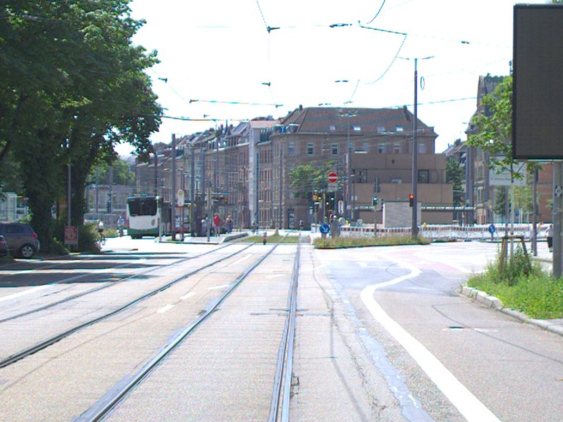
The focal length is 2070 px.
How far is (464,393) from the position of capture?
61.3ft

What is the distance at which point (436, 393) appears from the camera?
60.6ft

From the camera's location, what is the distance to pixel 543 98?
41.3 metres

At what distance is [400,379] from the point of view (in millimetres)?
20163

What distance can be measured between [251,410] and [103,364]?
17.9 ft

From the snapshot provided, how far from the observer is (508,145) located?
160ft

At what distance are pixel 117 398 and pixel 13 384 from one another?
5.78ft

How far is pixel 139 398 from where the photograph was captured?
1853 cm

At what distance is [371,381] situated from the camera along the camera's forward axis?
20.1 metres

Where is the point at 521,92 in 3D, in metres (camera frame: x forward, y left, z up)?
(48.42, -5.61, 2.76)

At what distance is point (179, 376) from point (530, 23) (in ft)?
71.5

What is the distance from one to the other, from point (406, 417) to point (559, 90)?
25.5 meters

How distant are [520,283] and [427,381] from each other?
2606cm

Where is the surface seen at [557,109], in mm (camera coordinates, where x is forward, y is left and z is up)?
(41258, -5507, 1999)

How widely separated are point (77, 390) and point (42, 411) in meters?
2.13

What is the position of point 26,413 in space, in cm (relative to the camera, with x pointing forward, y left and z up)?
(1686, 208, -163)

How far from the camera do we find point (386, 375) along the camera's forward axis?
68.5 feet

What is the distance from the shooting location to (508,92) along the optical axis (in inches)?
1905
